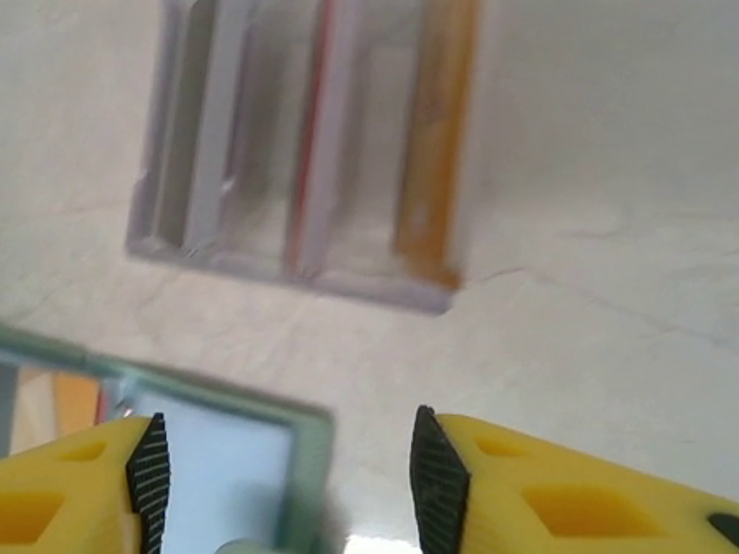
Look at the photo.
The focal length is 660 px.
(1) Left or right: which way does the orange-tan card at column 446, row 84 travel to reach the dark grey card at column 212, row 110 in this shot?
A: left
B: right
Solution: A: left
(2) If the gripper kept going straight, would its path pass within 0.036 metres of the red card at column 327, row 120?
A: No
B: Yes
Solution: B: Yes
(3) Moving the gripper 0.07 metres ahead, are its fingertips left short of the red card at column 327, row 120?
A: No
B: Yes
Solution: B: Yes
